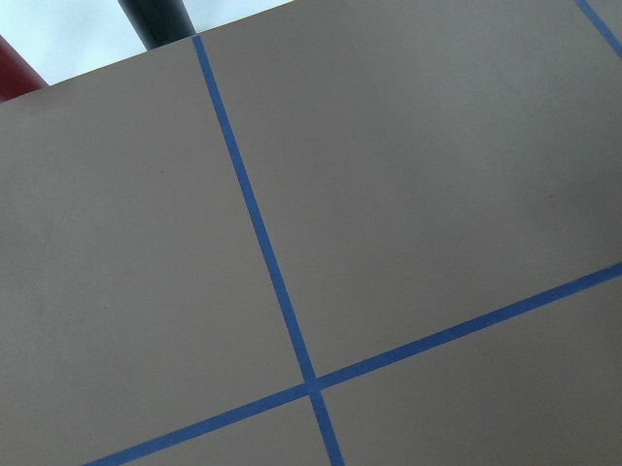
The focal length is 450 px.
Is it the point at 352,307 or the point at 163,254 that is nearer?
the point at 352,307

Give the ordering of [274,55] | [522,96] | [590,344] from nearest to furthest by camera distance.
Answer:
[590,344] < [522,96] < [274,55]

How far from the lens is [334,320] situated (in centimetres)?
38.8

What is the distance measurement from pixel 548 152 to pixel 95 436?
18.58 inches

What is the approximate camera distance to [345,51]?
484 millimetres

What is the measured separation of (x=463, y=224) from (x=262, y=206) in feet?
0.607

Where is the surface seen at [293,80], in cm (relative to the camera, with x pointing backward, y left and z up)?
(-47.7, 1.9, 16.4)

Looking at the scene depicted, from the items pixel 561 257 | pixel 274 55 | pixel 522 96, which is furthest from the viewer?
pixel 274 55

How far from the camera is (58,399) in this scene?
38.5 cm

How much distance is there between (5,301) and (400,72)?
446 millimetres

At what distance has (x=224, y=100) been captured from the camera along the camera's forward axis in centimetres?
47.5

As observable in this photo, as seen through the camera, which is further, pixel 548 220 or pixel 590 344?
pixel 548 220

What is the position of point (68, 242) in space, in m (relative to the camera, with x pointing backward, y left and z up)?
(-0.435, 0.234, -0.006)

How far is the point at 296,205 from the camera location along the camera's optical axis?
1.404ft

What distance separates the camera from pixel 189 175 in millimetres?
449

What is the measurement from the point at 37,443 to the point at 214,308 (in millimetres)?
181

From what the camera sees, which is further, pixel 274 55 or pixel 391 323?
pixel 274 55

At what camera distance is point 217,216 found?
43.1cm

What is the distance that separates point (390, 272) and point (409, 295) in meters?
0.026

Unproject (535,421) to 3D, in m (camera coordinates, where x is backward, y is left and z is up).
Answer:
(-0.349, -0.174, -0.144)

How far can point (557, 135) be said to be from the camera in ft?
1.409

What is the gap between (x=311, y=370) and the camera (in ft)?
1.233

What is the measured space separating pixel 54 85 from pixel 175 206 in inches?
8.48
